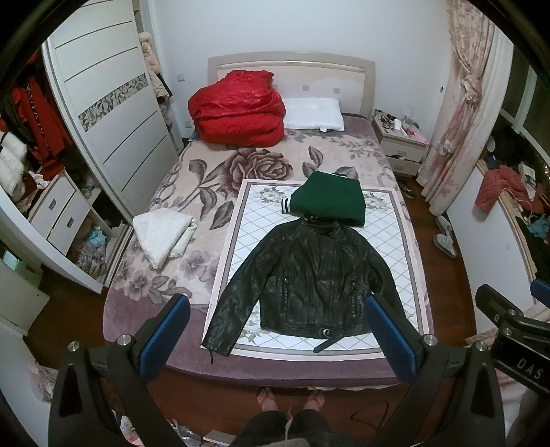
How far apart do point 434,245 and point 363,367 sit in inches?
50.26

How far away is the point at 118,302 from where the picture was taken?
733 millimetres

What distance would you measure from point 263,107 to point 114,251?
5.469 feet

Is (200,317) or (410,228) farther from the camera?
(410,228)

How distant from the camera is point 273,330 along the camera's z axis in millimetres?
694

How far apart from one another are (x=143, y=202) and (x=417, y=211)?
2.507 meters

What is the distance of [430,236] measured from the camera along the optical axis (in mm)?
1379

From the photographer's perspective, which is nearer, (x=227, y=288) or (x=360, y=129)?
(x=227, y=288)

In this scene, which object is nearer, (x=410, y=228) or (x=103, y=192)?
(x=410, y=228)

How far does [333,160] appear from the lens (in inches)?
49.16

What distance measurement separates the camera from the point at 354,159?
1251mm

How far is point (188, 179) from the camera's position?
3.945 ft

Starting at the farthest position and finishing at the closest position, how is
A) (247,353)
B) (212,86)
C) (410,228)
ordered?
(212,86) > (410,228) > (247,353)

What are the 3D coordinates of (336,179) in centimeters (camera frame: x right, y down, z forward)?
(31.3, -26.7, 101.1)

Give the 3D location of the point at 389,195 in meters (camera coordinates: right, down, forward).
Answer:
(0.658, -0.206, 1.052)

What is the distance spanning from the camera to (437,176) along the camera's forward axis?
1.368 meters

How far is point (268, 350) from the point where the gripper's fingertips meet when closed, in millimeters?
646

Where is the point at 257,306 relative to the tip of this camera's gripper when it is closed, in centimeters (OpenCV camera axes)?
(-6.5, 24.5, 61.9)

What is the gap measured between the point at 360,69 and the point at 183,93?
5.816 ft

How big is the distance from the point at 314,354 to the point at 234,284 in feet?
1.319

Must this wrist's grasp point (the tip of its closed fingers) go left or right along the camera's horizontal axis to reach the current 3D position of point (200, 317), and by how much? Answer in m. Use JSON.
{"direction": "left", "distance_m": 0.288}

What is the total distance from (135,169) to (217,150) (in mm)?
838

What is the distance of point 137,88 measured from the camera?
1.233 m

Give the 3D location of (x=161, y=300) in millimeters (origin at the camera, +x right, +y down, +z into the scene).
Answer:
(-481, 292, 759)

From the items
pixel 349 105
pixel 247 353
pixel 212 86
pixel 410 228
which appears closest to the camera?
pixel 247 353

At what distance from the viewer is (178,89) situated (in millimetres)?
1685

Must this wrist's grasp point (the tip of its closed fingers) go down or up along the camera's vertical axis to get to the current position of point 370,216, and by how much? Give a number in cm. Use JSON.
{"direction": "up", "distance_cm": 11.3}
